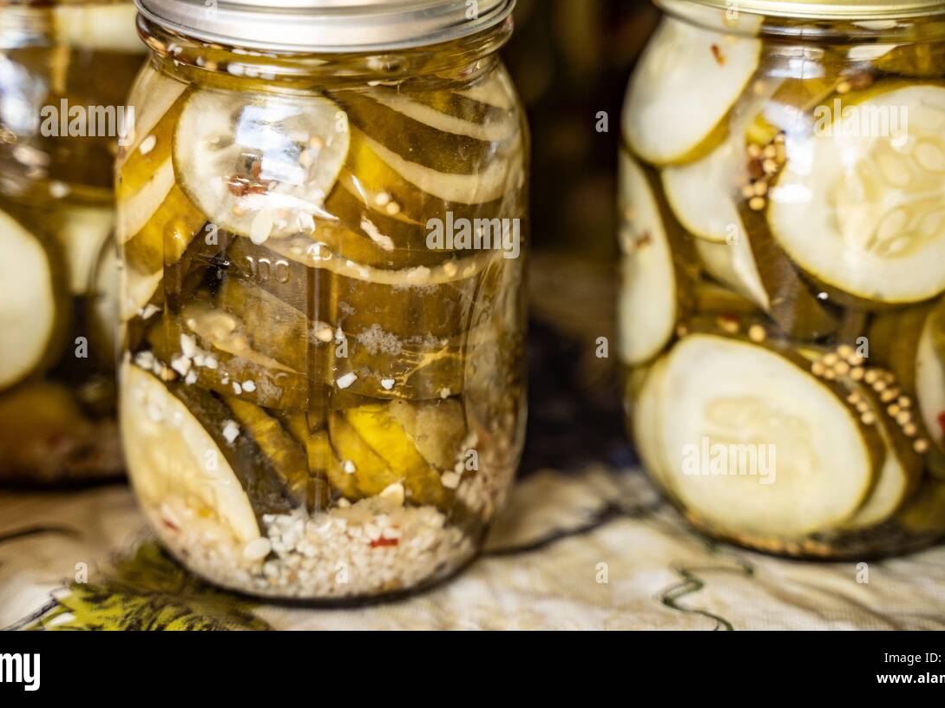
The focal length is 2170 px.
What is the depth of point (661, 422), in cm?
45.5
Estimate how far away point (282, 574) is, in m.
0.43
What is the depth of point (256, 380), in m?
0.41
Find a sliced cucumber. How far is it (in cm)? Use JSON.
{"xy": [754, 426], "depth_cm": 44.0}
